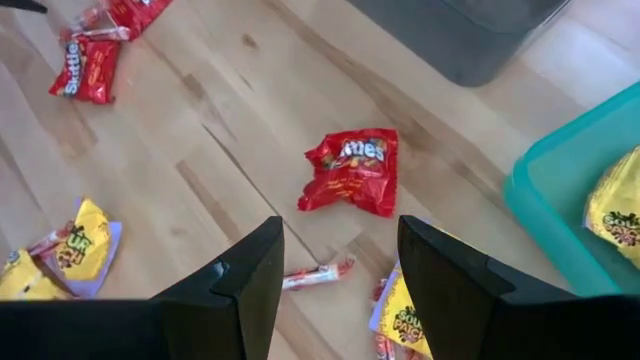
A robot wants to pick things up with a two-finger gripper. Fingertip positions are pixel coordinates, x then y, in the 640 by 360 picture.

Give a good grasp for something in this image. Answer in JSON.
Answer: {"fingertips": [[295, 166], [411, 172]]}

